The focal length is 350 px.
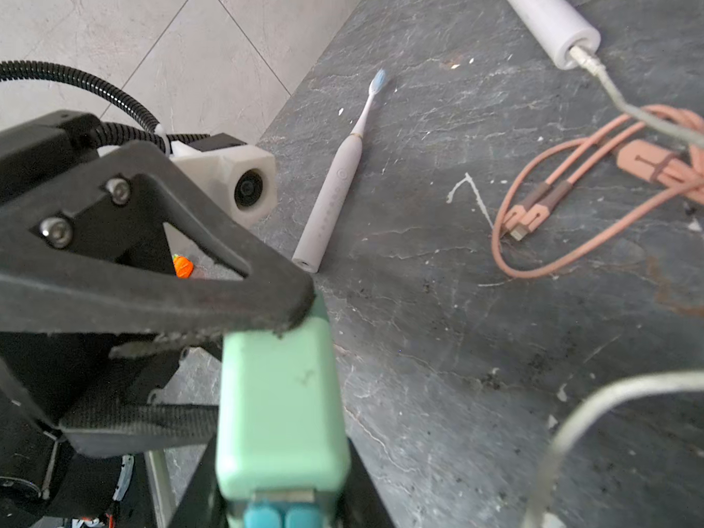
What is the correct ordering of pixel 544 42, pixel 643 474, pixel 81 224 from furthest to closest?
pixel 544 42
pixel 643 474
pixel 81 224

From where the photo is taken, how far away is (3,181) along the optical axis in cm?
7.4

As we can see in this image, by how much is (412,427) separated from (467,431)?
29mm

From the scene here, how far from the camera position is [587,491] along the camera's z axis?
165 mm

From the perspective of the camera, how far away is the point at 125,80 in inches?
17.38

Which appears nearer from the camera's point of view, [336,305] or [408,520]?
[408,520]

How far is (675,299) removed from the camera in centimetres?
18.2

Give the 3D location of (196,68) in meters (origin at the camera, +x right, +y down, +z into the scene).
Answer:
(-0.243, -0.284, 0.496)

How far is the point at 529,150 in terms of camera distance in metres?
0.257

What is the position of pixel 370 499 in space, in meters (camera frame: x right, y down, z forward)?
(0.003, 0.044, 0.073)

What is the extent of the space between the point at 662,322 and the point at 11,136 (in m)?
0.255

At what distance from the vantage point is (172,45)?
1.527 feet

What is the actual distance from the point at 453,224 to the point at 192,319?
0.216m

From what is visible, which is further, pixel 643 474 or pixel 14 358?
pixel 643 474

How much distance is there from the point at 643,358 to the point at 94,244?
21.7 cm

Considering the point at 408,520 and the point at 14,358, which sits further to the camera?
the point at 408,520

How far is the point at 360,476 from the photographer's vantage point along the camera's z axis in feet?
0.259

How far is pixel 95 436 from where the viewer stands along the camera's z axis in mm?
100

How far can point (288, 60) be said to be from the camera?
0.585 meters

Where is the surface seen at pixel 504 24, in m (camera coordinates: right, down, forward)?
(0.129, -0.196, 0.330)

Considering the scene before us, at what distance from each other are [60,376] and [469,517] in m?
0.183

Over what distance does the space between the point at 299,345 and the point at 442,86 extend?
1.050 ft

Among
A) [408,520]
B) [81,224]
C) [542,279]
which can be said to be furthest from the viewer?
[542,279]
